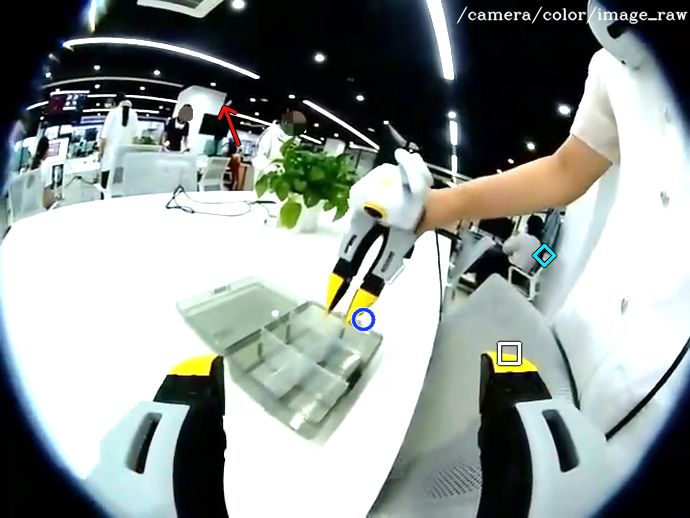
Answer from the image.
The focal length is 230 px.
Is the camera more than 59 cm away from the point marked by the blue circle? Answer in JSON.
{"value": false}

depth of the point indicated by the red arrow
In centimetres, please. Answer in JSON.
{"value_cm": 424.5}

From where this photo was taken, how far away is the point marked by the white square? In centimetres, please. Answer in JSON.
{"value_cm": 21.7}

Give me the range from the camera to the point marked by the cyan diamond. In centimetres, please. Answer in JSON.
{"value_cm": 195.2}

